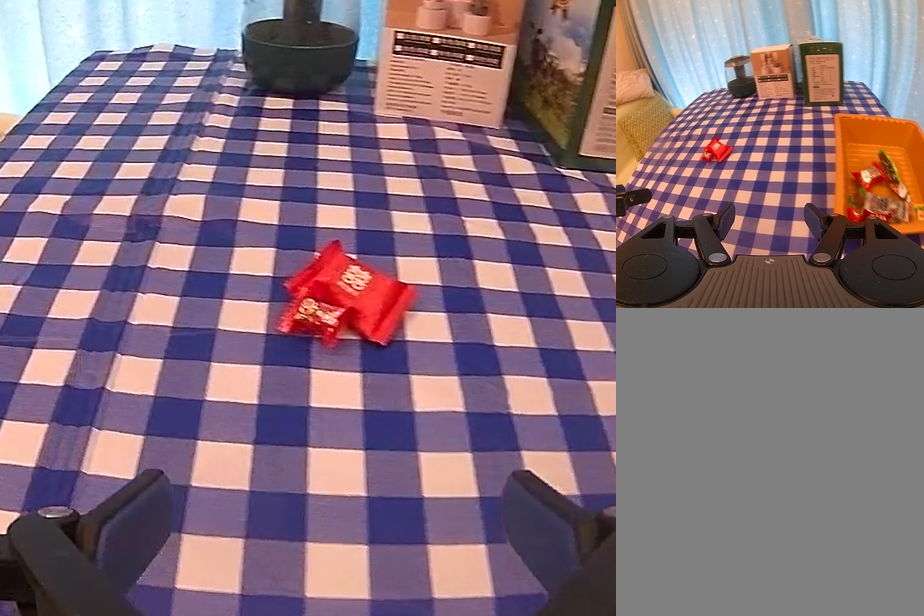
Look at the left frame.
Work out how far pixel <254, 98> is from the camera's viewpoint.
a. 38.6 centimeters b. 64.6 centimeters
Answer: b
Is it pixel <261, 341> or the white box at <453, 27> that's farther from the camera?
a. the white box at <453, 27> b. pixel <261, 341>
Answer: a
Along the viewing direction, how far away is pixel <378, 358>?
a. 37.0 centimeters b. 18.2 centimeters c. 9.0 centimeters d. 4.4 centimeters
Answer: a
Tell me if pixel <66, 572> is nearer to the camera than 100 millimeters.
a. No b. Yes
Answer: b
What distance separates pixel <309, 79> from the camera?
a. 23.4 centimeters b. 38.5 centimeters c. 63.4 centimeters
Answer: c
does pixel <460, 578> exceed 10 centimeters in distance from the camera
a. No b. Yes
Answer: b
